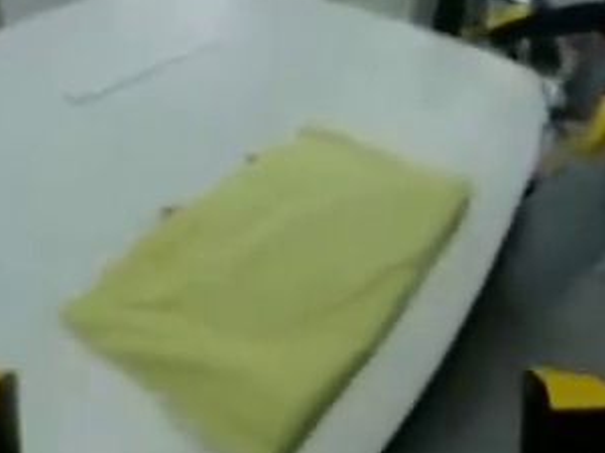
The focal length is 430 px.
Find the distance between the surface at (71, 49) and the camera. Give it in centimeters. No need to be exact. Roughly 70 cm.
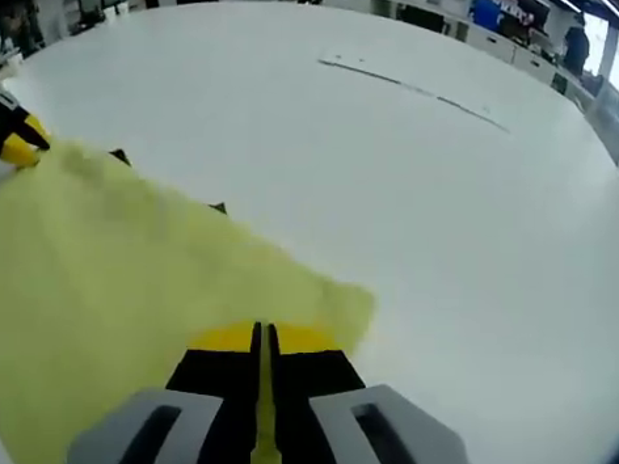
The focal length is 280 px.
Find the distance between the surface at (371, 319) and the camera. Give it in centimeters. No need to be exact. Roughly 14 cm.
